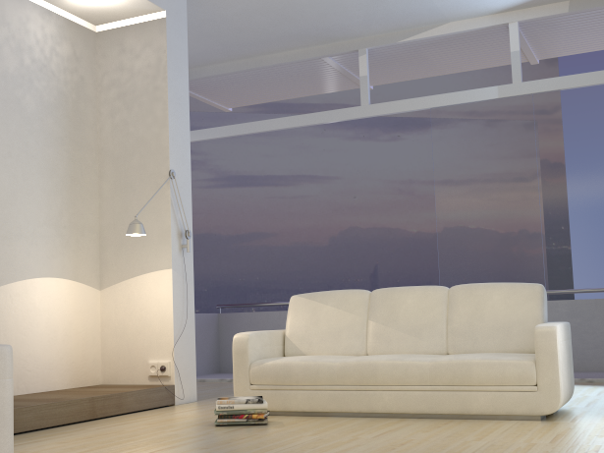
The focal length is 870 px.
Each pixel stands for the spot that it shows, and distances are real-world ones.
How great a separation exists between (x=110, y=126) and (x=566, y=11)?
4.45 meters

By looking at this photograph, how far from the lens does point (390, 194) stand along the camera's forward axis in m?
14.6

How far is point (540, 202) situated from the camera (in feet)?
27.8

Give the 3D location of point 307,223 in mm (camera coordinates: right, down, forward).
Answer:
(90, -46, 14078)

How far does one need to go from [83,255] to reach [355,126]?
26.8ft

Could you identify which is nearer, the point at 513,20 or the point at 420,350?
the point at 420,350

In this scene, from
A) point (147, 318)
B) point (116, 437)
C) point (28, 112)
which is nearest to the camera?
point (116, 437)

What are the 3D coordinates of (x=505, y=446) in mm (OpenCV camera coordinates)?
(972, 1056, 4244)

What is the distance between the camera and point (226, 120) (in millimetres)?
13876

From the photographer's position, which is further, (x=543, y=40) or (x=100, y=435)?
(x=543, y=40)

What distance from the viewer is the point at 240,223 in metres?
13.7

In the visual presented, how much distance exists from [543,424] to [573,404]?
1192 mm

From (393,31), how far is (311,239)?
5.48 metres

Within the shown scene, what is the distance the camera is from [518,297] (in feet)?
19.6

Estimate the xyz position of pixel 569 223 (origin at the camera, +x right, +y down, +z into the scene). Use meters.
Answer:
(2.49, -0.03, 8.34)

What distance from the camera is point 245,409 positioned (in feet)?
17.6

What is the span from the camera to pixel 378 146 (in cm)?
1461

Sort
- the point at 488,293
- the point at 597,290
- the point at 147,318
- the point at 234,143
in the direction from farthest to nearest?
1. the point at 234,143
2. the point at 597,290
3. the point at 147,318
4. the point at 488,293

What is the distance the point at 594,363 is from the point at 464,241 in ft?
5.37

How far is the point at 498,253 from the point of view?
8563mm

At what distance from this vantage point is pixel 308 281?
13972 mm

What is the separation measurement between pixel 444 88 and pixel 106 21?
923 cm

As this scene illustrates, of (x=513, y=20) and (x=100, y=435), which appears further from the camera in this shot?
(x=513, y=20)
